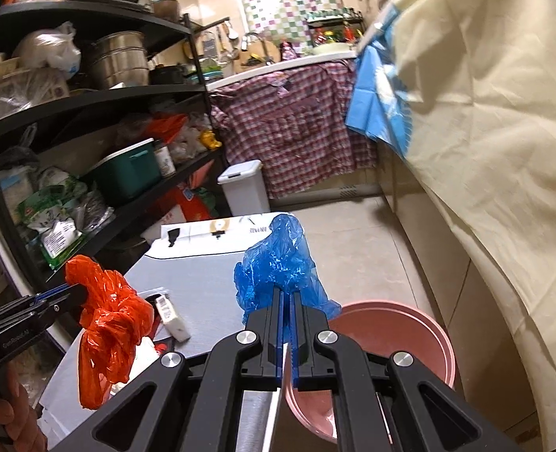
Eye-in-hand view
Query: Camera distance of the spot at pixel (x=240, y=53)?
Result: about 143.9 centimeters
Query: How much distance separates the camera from the spot at pixel (x=240, y=36)?
Result: about 140.9 centimeters
Query: how much farther is the spot at pixel (x=334, y=81) compared to the spot at pixel (x=346, y=373)
Result: about 94.5 centimeters
